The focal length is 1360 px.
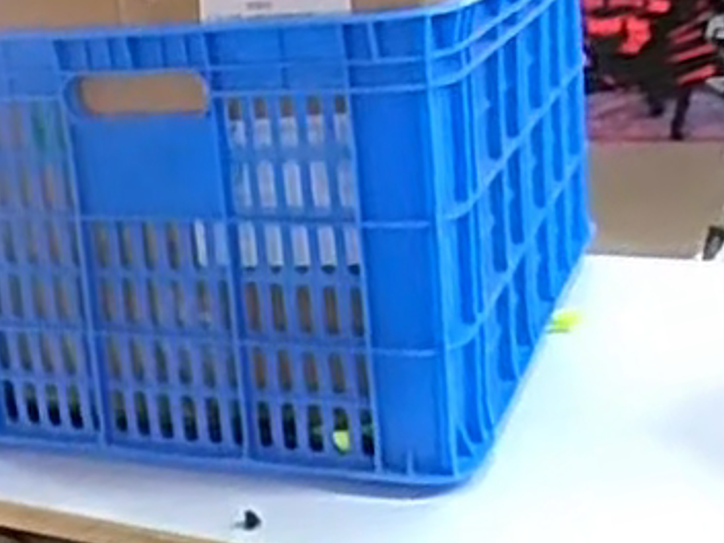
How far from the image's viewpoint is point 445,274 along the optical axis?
865mm

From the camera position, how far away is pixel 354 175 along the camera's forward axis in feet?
2.779

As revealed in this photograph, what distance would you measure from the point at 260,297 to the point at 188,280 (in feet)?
0.182

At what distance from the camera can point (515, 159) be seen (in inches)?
40.62

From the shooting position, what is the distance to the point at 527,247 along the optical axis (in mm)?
1074

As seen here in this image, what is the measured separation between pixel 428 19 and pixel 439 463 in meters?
0.286

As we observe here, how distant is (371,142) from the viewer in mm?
837

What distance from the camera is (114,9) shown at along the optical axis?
86.6cm

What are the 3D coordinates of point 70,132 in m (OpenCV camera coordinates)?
(-0.195, -0.093, 0.893)

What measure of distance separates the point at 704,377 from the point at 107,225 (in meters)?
0.439

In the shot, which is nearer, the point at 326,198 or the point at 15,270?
the point at 326,198

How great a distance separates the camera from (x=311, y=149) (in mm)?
850

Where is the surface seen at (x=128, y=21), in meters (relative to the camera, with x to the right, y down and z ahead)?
(-0.151, -0.162, 0.865)

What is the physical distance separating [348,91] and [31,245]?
10.44 inches

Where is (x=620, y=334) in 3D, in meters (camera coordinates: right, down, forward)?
(0.194, 0.046, 1.092)

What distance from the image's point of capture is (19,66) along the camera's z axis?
2.915 feet

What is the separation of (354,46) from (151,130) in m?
0.154

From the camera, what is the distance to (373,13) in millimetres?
815

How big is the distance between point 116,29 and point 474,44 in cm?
23.0
